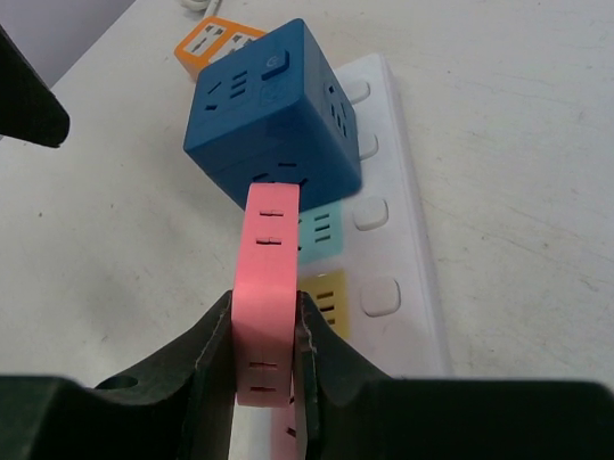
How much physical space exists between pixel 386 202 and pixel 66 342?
24.1 centimetres

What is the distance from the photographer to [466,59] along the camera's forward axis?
272 millimetres

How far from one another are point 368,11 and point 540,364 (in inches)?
11.11

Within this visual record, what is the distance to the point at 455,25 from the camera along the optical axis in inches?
11.54

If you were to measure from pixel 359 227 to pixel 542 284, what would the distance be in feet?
0.26

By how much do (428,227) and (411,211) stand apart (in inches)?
1.08

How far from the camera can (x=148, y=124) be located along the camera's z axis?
41.1cm

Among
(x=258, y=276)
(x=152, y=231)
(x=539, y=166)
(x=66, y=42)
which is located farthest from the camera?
(x=66, y=42)

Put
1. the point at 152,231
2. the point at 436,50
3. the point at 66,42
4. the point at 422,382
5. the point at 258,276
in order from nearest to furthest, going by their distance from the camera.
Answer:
the point at 422,382 → the point at 258,276 → the point at 436,50 → the point at 152,231 → the point at 66,42

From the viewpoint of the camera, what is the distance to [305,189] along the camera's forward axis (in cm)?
20.0

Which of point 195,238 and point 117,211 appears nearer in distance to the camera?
point 195,238

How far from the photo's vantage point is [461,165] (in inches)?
9.16

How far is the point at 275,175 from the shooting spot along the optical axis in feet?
0.63

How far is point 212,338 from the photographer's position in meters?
0.10

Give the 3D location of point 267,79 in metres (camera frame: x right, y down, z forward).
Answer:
(-0.017, -0.062, 0.186)

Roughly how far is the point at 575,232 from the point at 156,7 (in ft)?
1.86

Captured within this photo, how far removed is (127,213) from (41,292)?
0.310ft

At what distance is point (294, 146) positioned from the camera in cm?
18.1

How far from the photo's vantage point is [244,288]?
0.368 feet

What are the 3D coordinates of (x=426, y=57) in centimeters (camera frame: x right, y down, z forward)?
(7.5, -10.8, 28.9)

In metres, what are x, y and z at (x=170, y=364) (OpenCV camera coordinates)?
(-0.026, 0.026, 0.083)

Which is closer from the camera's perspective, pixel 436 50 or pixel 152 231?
pixel 436 50

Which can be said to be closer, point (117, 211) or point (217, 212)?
point (217, 212)
